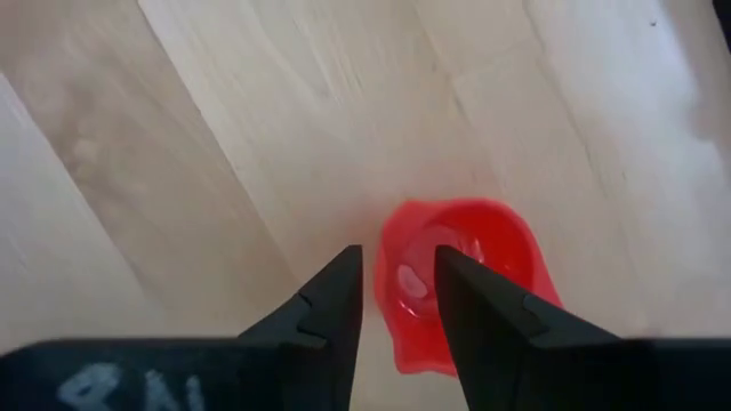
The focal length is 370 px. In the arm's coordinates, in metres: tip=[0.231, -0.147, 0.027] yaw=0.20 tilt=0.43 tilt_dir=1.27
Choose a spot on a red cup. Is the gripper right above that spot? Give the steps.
Red cup: pixel (473, 224)
Spot straight below the gripper: (374, 255)
Offset right in the image ~ 0.037 m
Offset up in the image ~ 0.012 m
Image right, in the arm's axes = (cos(yaw), sin(yaw)) = (cos(0.20), sin(0.20)) = (0.980, 0.199)
Image up, in the arm's axes = (-sin(yaw), cos(yaw)) = (-0.199, 0.980)
Move = offset right * image right + offset up * image up = 0.037 * (0.980, 0.199) + 0.012 * (-0.199, 0.980) = (0.034, 0.019) m
Goal = tip + move = (0.231, -0.147) + (0.034, 0.019) = (0.265, -0.128) m
Distance to move = sqrt(0.034**2 + 0.019**2) = 0.039 m
Lined up (within 0.02 m)? 0.039 >= 0.02, so no
